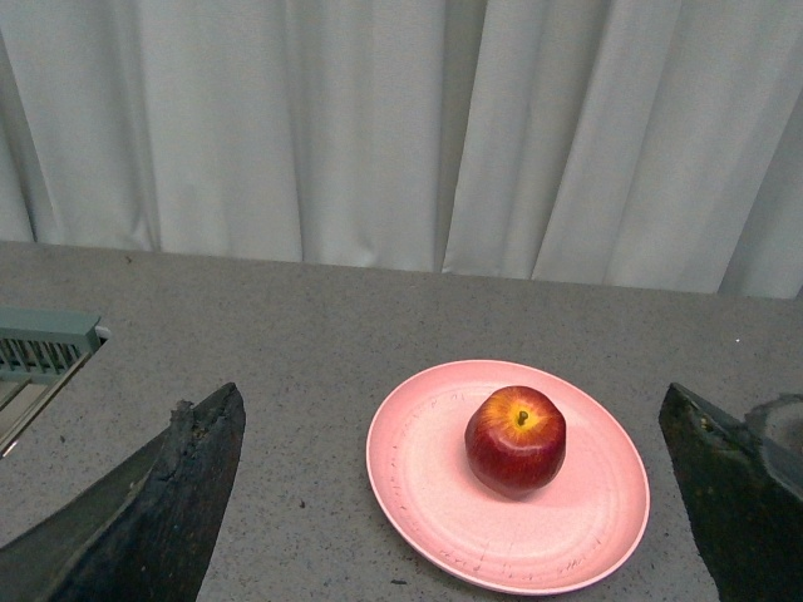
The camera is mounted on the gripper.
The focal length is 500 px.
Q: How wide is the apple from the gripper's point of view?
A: 3 inches
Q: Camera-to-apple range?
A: 15 inches
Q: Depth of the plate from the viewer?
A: 15 inches
